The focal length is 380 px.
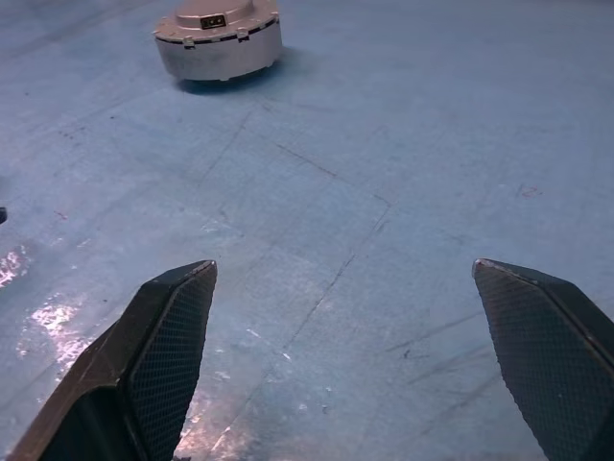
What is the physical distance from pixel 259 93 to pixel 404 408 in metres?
0.245

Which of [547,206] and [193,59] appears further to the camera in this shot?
[193,59]

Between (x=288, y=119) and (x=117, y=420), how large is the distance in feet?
0.745

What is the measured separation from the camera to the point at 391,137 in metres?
0.230

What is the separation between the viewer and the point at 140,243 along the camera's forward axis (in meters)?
0.189

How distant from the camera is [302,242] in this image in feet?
0.580

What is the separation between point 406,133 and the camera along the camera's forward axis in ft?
0.758

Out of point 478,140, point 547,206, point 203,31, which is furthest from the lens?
point 203,31

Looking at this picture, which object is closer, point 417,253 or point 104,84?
point 417,253

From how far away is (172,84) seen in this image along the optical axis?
321mm

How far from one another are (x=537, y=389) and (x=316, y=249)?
11.0 centimetres

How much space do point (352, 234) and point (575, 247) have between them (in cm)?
9.4

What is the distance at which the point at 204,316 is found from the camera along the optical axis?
93mm

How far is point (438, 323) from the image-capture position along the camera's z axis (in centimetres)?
14.1

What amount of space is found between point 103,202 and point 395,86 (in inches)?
8.37

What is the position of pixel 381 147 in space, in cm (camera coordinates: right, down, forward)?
(4.6, -5.0, 22.4)

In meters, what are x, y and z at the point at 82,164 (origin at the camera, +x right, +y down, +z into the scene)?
(-0.146, -0.044, 0.248)

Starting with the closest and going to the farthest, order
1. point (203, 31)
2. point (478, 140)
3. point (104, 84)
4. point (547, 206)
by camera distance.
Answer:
point (547, 206) → point (478, 140) → point (203, 31) → point (104, 84)

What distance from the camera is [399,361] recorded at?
13.3 centimetres

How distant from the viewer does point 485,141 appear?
21.7cm

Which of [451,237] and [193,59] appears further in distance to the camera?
[193,59]

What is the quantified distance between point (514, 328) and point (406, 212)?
0.106m

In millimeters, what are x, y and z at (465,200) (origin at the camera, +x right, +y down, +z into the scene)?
(80, -15, 185)
